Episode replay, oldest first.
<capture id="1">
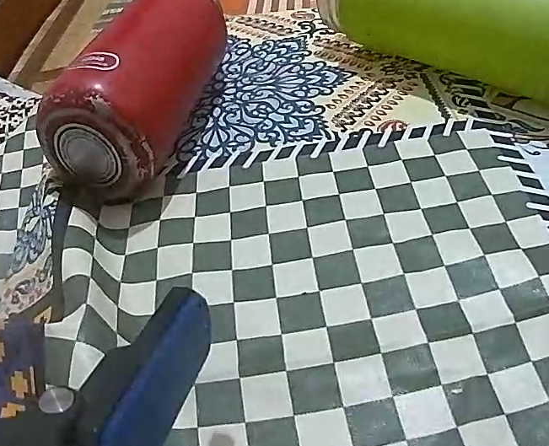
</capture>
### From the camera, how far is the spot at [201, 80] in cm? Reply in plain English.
Judging by eye, the spot at [201, 80] is 24.1 centimeters from the camera.

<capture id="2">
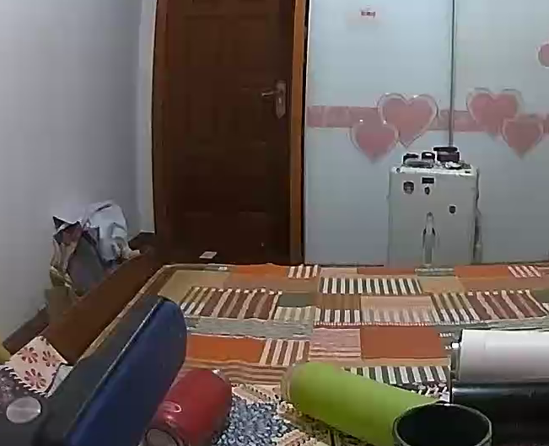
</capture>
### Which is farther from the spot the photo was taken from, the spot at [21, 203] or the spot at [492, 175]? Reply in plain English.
In this photo, of the spot at [21, 203] and the spot at [492, 175], the more distant one is the spot at [492, 175].

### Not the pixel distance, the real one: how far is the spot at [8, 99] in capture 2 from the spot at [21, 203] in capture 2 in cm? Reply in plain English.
The straight-line distance between the spot at [8, 99] in capture 2 and the spot at [21, 203] in capture 2 is 38.7 centimeters.

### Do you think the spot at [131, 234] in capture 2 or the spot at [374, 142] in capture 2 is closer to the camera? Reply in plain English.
For the spot at [131, 234] in capture 2 versus the spot at [374, 142] in capture 2, closer to the camera is the spot at [374, 142] in capture 2.

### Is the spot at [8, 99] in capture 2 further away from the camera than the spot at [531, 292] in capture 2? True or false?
true

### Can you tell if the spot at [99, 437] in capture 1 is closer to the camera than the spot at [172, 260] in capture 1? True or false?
true

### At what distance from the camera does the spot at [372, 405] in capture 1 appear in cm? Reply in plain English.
The distance from the camera to the spot at [372, 405] in capture 1 is 14.5 centimeters.

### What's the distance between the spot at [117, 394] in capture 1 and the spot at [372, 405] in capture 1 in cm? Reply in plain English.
Measured in 3D, the distance from the spot at [117, 394] in capture 1 to the spot at [372, 405] in capture 1 is 8.5 centimeters.

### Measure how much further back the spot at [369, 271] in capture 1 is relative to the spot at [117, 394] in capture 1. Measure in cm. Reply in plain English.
With the spot at [117, 394] in capture 1 set to zero depth, the spot at [369, 271] in capture 1 sits at 9.5 centimeters.

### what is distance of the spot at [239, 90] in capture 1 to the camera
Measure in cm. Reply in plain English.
The spot at [239, 90] in capture 1 is at a depth of 27.3 centimeters.

